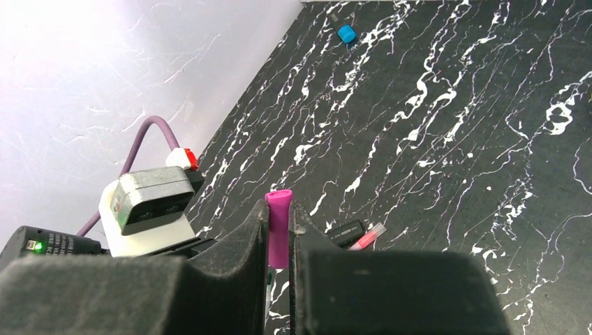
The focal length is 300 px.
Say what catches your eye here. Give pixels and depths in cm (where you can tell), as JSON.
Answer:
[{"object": "magenta cap", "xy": [278, 227]}, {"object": "blue cap", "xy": [346, 33], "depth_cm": 57.9}]

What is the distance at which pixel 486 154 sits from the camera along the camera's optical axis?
1.202 feet

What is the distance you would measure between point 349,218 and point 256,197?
0.605ft

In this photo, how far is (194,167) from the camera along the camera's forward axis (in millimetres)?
227

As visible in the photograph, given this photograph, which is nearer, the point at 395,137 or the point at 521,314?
the point at 521,314

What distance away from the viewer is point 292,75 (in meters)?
0.639

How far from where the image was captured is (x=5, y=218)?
0.530 metres

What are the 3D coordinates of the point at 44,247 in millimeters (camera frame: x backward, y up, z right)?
(-217, -56, -183)

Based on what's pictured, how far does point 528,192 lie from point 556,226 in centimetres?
4.2

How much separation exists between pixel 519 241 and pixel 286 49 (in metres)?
0.575

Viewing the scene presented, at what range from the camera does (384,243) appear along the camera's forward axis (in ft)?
1.263

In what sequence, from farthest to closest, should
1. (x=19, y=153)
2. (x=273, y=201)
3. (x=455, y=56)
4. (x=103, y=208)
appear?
(x=19, y=153), (x=455, y=56), (x=103, y=208), (x=273, y=201)

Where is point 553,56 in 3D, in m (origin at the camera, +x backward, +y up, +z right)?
(-0.375, 0.144, 0.323)

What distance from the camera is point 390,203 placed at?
403mm

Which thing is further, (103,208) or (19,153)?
(19,153)

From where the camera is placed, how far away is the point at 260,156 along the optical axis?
58.0 cm

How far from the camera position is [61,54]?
503mm

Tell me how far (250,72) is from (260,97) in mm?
94
